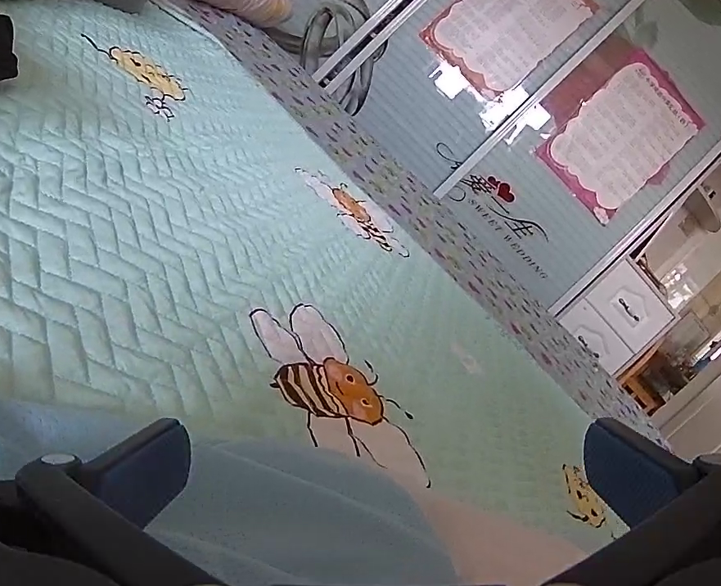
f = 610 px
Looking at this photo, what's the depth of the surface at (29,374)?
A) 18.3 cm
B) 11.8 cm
A) 18.3 cm
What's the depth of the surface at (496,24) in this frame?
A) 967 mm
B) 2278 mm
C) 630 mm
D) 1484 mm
B) 2278 mm
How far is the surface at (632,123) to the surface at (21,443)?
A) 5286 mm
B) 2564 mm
B) 2564 mm
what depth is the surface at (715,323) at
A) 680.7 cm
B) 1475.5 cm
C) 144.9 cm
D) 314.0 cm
D) 314.0 cm
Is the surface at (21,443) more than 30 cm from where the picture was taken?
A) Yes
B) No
B) No
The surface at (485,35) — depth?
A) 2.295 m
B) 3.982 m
A) 2.295 m
